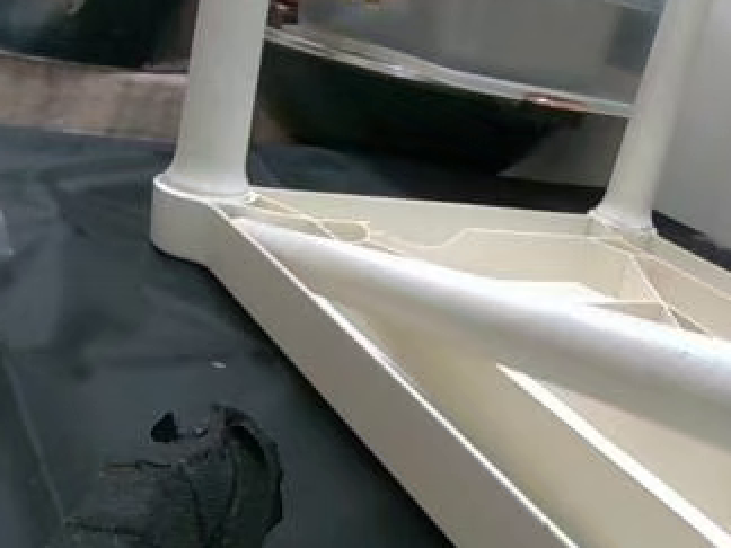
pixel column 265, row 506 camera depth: 0.10 m.
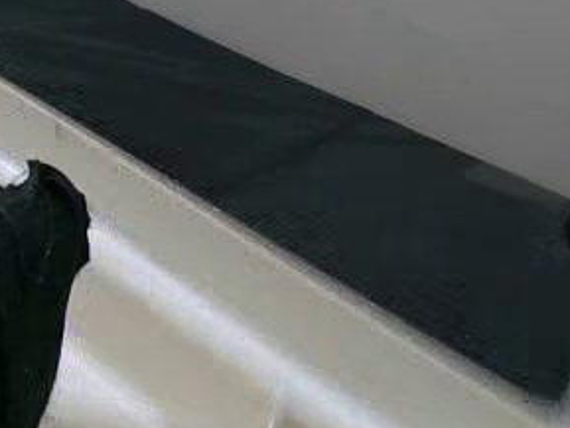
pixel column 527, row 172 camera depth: 0.52 m.
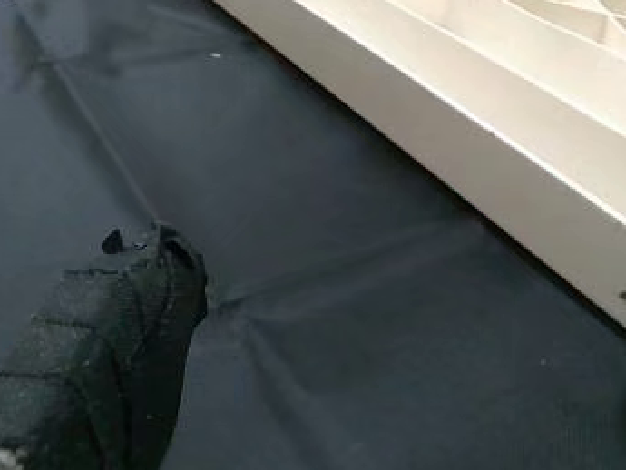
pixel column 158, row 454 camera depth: 0.09 m.
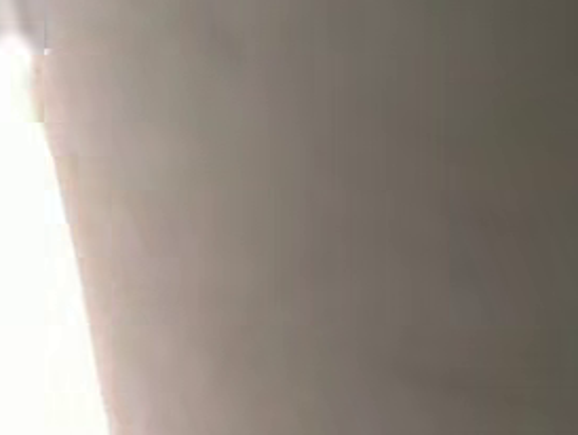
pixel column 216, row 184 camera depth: 0.04 m.
